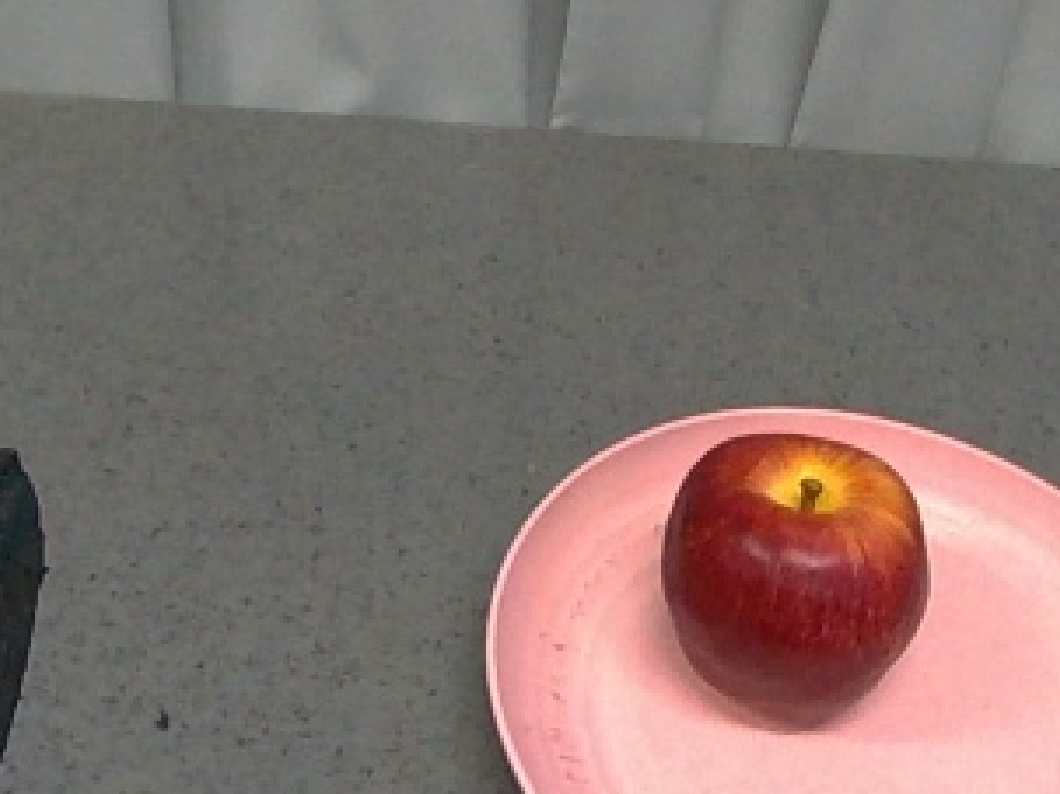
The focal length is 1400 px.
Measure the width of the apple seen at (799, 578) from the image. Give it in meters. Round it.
It measures about 0.07 meters.

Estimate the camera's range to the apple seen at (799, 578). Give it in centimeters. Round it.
I'd estimate 39 centimeters.

